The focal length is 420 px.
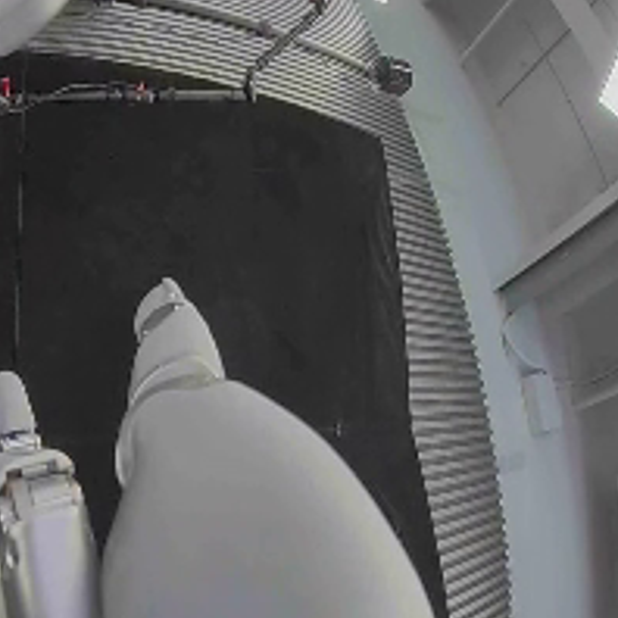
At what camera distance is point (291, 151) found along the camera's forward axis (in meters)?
1.320

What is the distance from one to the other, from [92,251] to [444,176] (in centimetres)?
184.0

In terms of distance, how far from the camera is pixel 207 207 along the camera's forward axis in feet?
3.507

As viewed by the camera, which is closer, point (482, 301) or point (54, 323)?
point (54, 323)

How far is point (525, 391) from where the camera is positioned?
2.003 meters

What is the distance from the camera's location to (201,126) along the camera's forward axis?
1.129m

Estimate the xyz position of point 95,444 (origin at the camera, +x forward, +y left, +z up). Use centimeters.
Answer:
(74.2, 41.9, -21.5)

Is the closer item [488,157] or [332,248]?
[332,248]

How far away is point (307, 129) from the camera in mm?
1394

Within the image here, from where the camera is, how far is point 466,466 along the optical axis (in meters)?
1.564

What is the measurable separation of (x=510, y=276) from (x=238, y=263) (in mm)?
1727

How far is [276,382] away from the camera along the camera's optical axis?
42.29 inches

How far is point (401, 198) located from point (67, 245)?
1.340 m

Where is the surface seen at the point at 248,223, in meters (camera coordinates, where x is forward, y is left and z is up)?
(1.140, 0.157, 0.185)

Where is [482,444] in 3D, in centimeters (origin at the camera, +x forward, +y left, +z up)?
(166.3, -71.6, -39.8)

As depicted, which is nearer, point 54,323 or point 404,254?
point 54,323

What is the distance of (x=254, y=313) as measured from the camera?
1.082m

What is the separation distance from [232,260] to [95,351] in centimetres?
40.9

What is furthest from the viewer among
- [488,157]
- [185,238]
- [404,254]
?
[488,157]

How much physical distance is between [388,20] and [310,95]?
1.420 m

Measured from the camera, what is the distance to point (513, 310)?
2099mm

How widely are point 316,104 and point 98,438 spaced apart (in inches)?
50.68

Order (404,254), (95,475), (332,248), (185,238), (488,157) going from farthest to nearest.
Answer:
(488,157)
(404,254)
(332,248)
(185,238)
(95,475)
